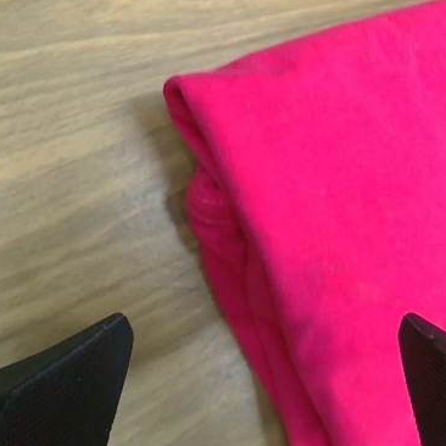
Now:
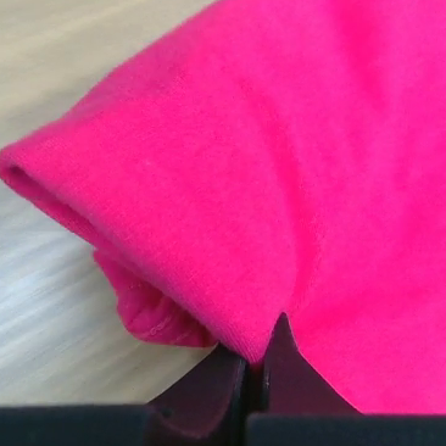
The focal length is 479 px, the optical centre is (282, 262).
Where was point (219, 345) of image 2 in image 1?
on the gripper
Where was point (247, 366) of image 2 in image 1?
on the gripper
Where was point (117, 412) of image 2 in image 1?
on the gripper
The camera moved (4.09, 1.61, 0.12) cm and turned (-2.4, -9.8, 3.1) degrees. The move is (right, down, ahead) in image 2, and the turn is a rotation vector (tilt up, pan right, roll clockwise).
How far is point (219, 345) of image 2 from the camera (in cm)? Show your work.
In image 1: it moves with the camera, so can't triangulate
Depth by eye ~ 11.3 cm
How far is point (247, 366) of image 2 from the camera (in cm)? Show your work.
In image 1: it moves with the camera, so can't triangulate
Depth by eye ~ 10.1 cm
